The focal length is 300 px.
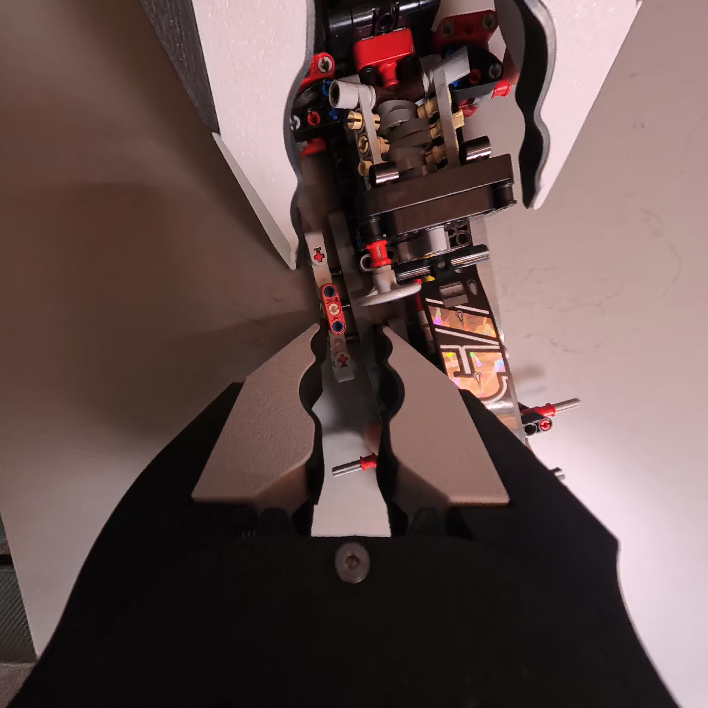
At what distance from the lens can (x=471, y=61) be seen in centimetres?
11.4

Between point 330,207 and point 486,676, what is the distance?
15.7 centimetres

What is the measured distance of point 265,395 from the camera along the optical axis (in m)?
0.090

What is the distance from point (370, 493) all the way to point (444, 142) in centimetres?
17.6

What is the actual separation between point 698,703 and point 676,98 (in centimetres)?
42.8

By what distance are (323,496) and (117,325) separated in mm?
142

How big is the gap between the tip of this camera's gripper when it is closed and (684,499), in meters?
0.247

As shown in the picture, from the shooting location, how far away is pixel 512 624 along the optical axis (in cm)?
4.3

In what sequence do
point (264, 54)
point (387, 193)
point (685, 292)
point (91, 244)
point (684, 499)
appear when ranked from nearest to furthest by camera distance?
point (264, 54), point (387, 193), point (91, 244), point (685, 292), point (684, 499)

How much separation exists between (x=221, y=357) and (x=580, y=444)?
0.216 meters

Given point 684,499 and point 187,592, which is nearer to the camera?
point 187,592

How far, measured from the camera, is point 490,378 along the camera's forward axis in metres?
0.113

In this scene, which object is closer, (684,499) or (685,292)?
(685,292)

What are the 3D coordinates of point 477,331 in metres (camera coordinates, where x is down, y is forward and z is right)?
(-0.008, 0.113, 0.047)

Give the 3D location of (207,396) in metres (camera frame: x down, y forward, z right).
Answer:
(0.023, 0.158, -0.078)

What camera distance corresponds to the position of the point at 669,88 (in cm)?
14.6

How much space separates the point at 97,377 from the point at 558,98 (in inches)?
8.65

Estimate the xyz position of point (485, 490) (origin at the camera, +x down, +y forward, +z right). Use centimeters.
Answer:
(3.0, 6.4, 2.9)

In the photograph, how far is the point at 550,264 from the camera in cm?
15.8

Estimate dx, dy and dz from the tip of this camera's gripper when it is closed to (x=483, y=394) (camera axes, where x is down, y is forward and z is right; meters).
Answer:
(0.030, -0.040, 0.049)

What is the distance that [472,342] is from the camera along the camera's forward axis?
11.3 centimetres

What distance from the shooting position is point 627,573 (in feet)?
0.669

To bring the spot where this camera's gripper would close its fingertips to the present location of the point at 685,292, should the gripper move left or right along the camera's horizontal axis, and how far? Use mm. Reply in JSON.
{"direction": "right", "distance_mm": 186}

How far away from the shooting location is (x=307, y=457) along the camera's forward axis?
0.071 meters

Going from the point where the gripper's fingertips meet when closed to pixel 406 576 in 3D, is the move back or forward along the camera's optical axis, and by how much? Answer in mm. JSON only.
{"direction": "back", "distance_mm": 105}

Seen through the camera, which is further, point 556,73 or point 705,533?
point 705,533

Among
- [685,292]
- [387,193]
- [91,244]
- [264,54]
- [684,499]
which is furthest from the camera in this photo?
[684,499]
